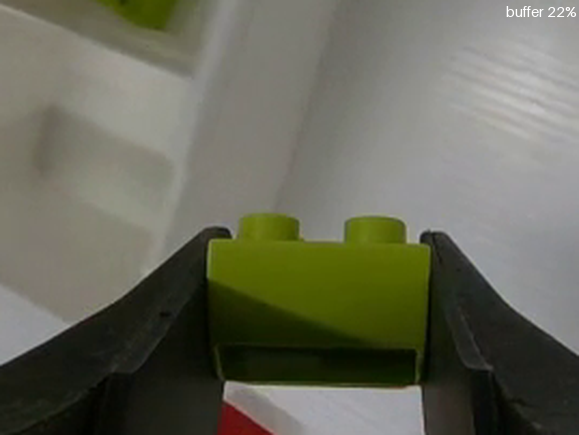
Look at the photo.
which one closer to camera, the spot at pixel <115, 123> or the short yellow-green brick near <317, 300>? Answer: The short yellow-green brick near <317, 300>
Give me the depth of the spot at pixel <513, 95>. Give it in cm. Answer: 31 cm
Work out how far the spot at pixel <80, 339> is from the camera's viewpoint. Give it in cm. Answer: 10 cm
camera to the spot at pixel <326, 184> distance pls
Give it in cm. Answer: 34 cm
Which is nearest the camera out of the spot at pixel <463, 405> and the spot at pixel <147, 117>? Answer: The spot at pixel <463, 405>
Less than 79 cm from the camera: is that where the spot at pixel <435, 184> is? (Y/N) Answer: Y
